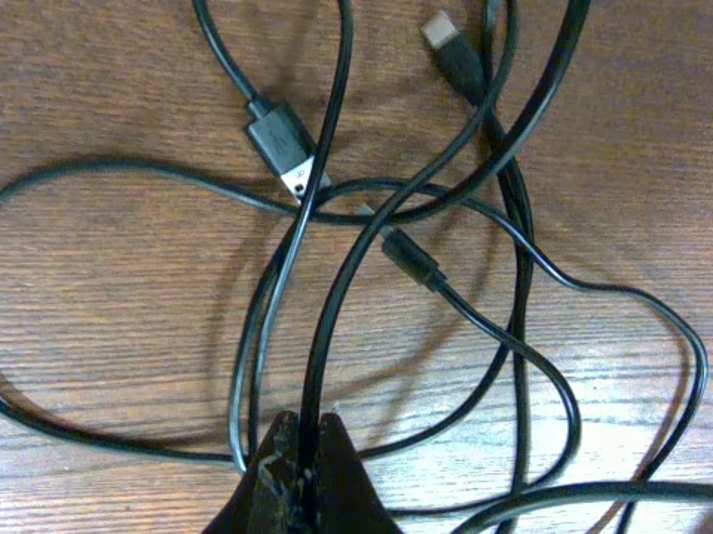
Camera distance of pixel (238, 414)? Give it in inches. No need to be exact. Roughly 6 inches
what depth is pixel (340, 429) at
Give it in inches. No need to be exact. Roughly 3 inches
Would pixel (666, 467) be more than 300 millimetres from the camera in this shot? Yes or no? No
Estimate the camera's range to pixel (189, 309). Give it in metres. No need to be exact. Roughly 0.15 metres
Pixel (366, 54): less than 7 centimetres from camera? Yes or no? No
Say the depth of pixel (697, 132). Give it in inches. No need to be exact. Roughly 7 inches
